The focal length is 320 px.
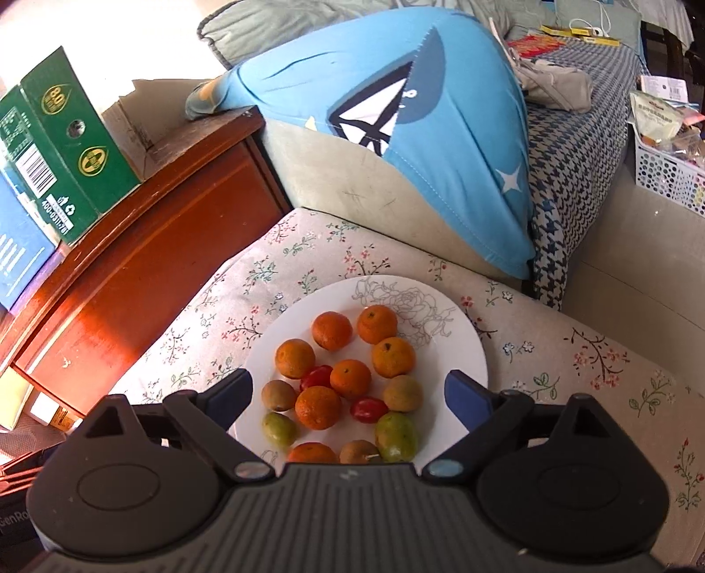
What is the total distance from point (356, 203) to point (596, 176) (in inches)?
17.94

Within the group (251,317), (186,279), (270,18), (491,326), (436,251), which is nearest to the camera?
(491,326)

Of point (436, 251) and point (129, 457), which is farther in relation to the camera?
point (436, 251)

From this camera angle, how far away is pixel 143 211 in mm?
304

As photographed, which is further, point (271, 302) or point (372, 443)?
point (271, 302)

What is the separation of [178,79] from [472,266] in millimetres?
720

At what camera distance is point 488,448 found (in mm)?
62

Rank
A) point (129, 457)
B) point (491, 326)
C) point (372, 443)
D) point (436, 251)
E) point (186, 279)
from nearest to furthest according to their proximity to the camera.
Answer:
point (129, 457) < point (372, 443) < point (491, 326) < point (436, 251) < point (186, 279)

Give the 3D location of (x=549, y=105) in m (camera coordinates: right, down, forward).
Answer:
(0.294, -0.279, 0.351)

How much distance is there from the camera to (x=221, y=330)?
0.348m

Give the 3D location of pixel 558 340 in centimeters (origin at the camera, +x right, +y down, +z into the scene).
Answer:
(15.6, 3.3, 20.5)

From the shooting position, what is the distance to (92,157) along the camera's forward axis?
0.234m

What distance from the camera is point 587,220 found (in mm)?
450

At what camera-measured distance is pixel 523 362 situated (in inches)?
8.23

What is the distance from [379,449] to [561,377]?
0.445 feet

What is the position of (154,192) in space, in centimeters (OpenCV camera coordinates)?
(-21.3, -11.4, 30.5)

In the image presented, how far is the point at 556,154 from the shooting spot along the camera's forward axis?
0.309m

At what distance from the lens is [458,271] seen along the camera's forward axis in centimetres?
27.3

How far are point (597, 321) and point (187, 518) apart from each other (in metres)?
0.712

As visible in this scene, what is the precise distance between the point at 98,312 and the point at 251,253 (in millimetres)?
218

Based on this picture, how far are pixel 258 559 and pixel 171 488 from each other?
0.022 meters

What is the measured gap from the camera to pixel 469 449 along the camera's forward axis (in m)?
0.062
